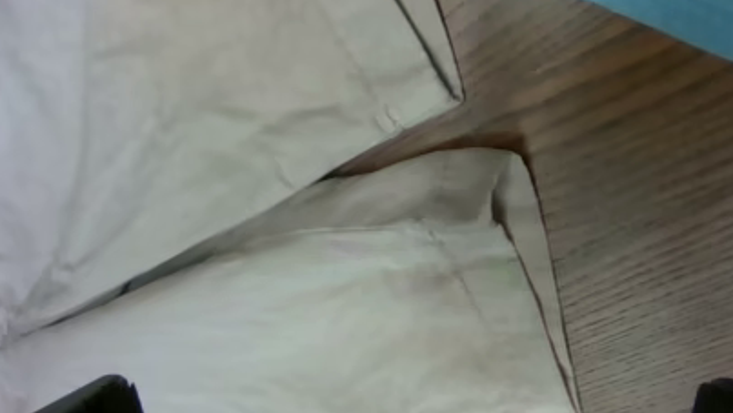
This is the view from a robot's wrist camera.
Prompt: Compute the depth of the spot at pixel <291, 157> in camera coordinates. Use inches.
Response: Maybe 10.8 inches.

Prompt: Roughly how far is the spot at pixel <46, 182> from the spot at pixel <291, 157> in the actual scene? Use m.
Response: Best guess: 0.150 metres.

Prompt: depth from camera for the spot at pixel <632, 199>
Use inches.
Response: Roughly 8.9 inches.

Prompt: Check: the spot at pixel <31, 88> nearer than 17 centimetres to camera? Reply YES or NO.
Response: NO

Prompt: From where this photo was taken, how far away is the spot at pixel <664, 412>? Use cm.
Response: It's 25.7 centimetres away.

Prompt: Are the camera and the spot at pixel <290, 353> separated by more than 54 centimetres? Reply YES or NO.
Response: NO

